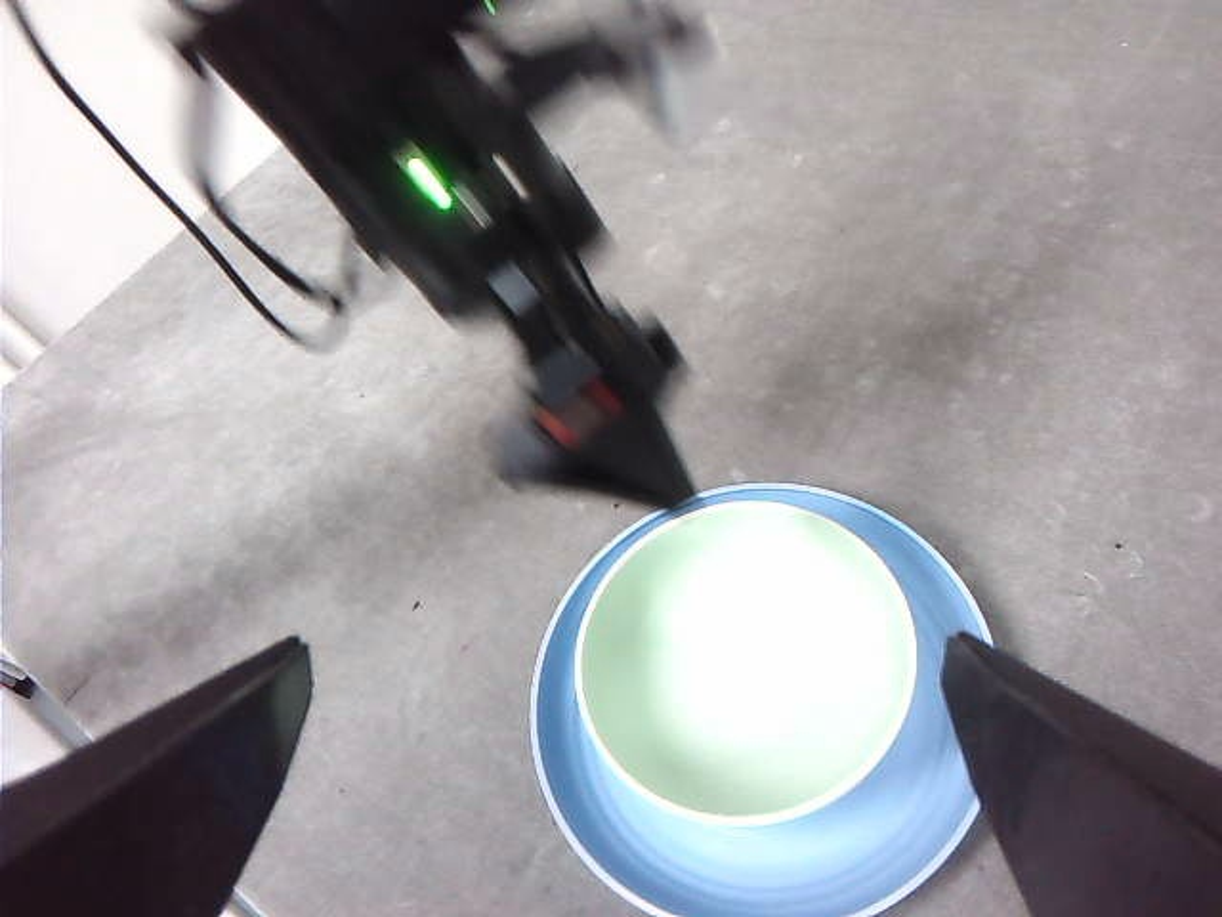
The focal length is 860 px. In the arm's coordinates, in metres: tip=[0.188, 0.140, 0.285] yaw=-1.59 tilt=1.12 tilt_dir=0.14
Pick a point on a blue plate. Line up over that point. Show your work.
Blue plate: at (850, 858)
Where the gripper would land: below the image
Gap right in the image ≈ 0.009 m
Gap up in the image ≈ 0.047 m
Image right, in the arm's axes = (cos(yaw), sin(yaw)) = (cos(-1.59), sin(-1.59)) = (-0.019, -1.000)
Image up, in the arm's axes = (-sin(yaw), cos(yaw)) = (1.000, -0.019)
Move = gap right · image right + gap up · image up = 0.009 · (-0.019, -1.000) + 0.047 · (1.000, -0.019) = (0.047, -0.010) m
Target = tip + move = (0.188, 0.140) + (0.047, -0.010) = (0.235, 0.130) m
Distance to move = √(0.047² + (-0.010)²) = 0.048 m
Lined up already (within 0.02 m)? 0.048 ≥ 0.02, so no
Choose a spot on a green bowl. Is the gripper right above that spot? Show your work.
Green bowl: at (749, 639)
Where the gripper would land: below the image
Gap right in the image ≈ -0.020 m
Gap up in the image ≈ 0.140 m
Image right, in the arm's axes = (cos(yaw), sin(yaw)) = (cos(-1.59), sin(-1.59)) = (-0.019, -1.000)
Image up, in the arm's axes = (-sin(yaw), cos(yaw)) = (1.000, -0.019)
Move = gap right · image right + gap up · image up = -0.020 · (-0.019, -1.000) + 0.140 · (1.000, -0.019) = (0.140, 0.017) m
Target = tip + move = (0.188, 0.140) + (0.140, 0.017) = (0.328, 0.157) m
Distance to move = √(0.140² + 0.017²) = 0.141 m
Lined up (within 0.02 m)? 0.141 ≥ 0.02, so no
